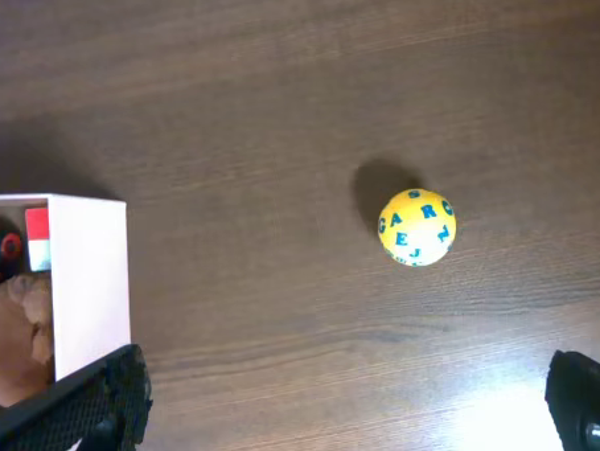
(1) With x increasing to the right across the image, is the x-coordinate of the brown plush greater than that of the ball?
Solution: No.
(2) If a hook dragged the brown plush horizontally until it reached the nearer side edge of the picture, would it move left or right?
Solution: Left.
(3) Would the ball be left of centre in a horizontally flipped copy of this image?
Solution: Yes.
